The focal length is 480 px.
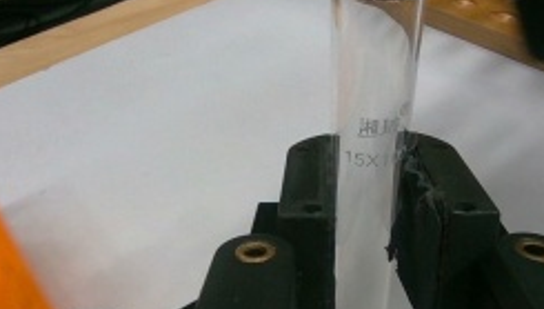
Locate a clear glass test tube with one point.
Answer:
(376, 116)

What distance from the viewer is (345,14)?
0.071 meters

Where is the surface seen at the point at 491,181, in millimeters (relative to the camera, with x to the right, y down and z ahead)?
(107, 13, 225)

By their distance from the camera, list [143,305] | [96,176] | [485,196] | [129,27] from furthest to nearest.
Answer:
[129,27]
[96,176]
[143,305]
[485,196]

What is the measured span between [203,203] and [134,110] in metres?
0.092

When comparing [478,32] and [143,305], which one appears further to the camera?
[478,32]

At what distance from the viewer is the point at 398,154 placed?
0.266ft

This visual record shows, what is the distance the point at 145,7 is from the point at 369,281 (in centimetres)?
40.0

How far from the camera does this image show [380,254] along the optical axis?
9.1cm

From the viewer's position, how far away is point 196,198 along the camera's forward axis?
238 mm

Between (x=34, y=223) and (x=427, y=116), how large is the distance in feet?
0.681

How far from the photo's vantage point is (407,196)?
0.087 m

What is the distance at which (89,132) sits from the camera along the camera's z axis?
28.5 cm

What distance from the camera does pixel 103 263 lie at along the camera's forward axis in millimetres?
216

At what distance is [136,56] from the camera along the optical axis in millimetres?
340

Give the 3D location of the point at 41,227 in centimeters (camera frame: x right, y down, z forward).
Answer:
(-10.7, 3.4, 23.6)

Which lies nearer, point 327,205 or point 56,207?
point 327,205

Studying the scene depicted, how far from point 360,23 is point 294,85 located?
9.07 inches
